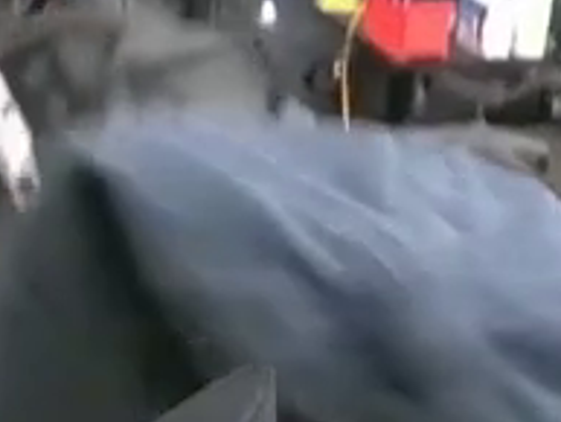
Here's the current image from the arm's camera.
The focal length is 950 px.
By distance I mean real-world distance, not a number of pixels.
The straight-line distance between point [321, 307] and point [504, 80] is 2.56 m.
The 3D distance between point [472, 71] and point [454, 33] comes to 0.14 m.
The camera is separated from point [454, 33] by 2.67 m.
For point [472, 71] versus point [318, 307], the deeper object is point [472, 71].
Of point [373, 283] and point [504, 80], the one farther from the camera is point [504, 80].
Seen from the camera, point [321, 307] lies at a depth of 0.16 m.
